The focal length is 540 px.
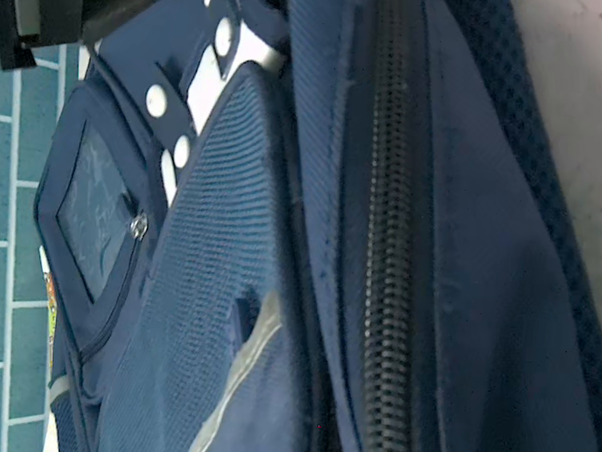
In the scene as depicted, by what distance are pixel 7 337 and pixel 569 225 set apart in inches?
26.98

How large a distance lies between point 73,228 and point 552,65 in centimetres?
32.2

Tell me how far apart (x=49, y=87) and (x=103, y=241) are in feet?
1.358

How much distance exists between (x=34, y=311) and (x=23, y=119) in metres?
0.202

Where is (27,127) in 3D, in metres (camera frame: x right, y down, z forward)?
(-0.292, -0.099, 0.679)

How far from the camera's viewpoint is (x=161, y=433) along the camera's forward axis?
243 millimetres

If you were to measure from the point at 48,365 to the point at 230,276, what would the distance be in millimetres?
600

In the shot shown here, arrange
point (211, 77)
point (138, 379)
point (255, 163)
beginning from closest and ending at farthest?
1. point (255, 163)
2. point (211, 77)
3. point (138, 379)

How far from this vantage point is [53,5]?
0.594 feet

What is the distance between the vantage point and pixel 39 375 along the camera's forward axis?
0.695 m

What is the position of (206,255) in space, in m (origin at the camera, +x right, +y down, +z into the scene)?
(-0.030, 0.010, 0.196)

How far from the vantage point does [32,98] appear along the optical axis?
2.228 ft

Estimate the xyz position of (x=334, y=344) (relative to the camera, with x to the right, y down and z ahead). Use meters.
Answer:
(0.006, 0.019, 0.093)

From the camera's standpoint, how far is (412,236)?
3.75 inches

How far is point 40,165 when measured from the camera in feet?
2.248

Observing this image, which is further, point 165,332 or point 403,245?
point 165,332

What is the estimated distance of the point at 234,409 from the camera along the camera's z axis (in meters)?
0.163

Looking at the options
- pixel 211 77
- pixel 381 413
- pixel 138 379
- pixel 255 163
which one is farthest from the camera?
pixel 138 379

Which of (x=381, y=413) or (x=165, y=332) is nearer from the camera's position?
(x=381, y=413)

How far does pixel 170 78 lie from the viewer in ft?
0.883

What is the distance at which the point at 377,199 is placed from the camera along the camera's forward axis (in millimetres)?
97

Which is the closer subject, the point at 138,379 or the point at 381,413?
the point at 381,413

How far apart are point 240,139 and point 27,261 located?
1.923 feet
